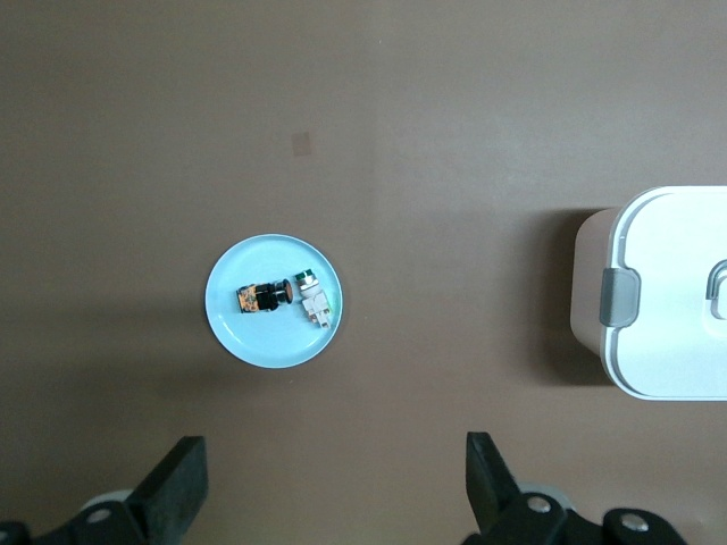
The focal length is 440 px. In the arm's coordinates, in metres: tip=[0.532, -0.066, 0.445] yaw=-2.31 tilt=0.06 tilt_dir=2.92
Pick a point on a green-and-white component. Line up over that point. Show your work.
Green-and-white component: at (312, 304)
Where the gripper would land: (351, 278)
Error right in the image ≈ -0.051 m
Error up in the image ≈ -0.029 m
Image right, in the arm's axes = (cos(yaw), sin(yaw)) = (cos(-2.31), sin(-2.31)) = (-0.674, -0.739)
Image up, in the arm's axes = (-sin(yaw), cos(yaw)) = (0.739, -0.674)
Move = error right · image right + error up · image up = -0.051 · (-0.674, -0.739) + (-0.029) · (0.739, -0.674) = (0.013, 0.057) m
Target = tip + move = (0.532, -0.066) + (0.013, 0.057) = (0.545, -0.009) m
Distance to move = √(0.013² + 0.057²) = 0.058 m
Lined up already (within 0.02 m)? 0.058 ≥ 0.02, so no
